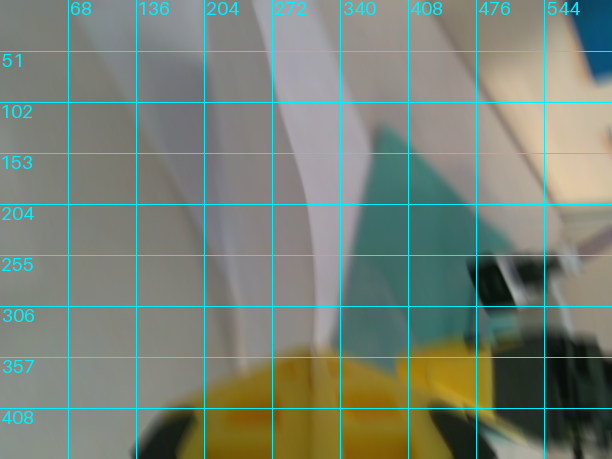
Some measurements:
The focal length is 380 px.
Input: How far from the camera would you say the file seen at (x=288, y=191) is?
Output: 12 inches.
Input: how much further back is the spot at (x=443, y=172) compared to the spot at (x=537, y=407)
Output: 12 inches.
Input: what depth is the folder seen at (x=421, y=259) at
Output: 18 inches.
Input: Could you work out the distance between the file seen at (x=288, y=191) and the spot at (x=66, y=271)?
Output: 7 inches.
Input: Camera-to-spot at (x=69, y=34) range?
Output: 8 inches.
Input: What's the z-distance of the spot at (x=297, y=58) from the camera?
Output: 13 inches.
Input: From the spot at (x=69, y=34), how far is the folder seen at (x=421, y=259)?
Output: 15 inches.
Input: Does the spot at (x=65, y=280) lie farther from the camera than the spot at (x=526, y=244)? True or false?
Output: False.
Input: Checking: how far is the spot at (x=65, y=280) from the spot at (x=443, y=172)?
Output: 17 inches.
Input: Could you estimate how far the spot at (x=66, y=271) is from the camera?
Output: 8 inches.
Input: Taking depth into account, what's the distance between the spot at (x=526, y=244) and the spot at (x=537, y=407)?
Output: 23 inches.
